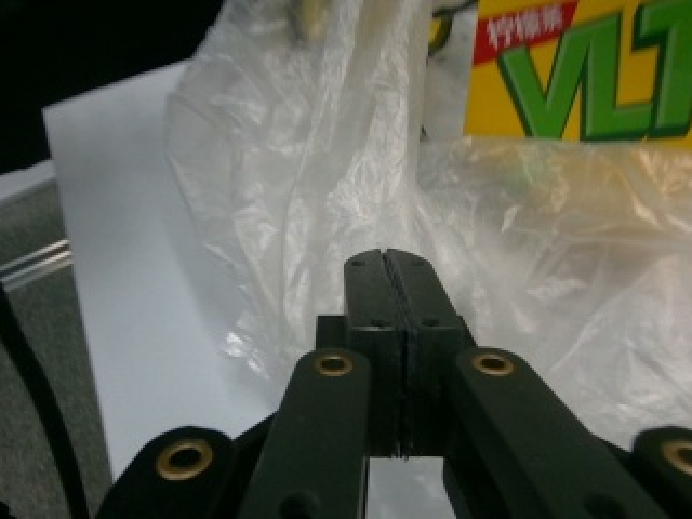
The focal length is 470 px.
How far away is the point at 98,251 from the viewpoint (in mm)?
179

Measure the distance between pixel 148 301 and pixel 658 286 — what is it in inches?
6.25

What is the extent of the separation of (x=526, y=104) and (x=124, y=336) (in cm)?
13.9

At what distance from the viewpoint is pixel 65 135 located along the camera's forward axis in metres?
0.226

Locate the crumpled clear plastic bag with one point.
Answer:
(580, 284)

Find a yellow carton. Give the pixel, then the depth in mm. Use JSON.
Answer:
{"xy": [630, 74], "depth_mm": 85}

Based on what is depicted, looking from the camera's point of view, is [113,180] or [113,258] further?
[113,180]

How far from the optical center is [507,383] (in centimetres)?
6.6

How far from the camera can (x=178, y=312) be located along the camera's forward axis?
0.159 m

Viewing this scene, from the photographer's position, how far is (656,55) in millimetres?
80

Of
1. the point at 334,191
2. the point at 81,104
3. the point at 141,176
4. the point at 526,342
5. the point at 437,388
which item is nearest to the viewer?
the point at 437,388

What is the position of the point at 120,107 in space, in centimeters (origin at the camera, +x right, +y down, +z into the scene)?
(-11.4, -7.7, 23.5)

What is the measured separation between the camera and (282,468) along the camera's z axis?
0.052m

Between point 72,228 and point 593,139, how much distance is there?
0.186m

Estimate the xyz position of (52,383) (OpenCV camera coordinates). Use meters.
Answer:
(-0.557, 0.237, 0.885)

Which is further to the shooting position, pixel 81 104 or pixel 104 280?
pixel 81 104

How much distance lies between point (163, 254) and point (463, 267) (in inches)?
4.26

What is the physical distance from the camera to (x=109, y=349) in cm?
15.3

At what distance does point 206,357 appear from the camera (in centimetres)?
14.8
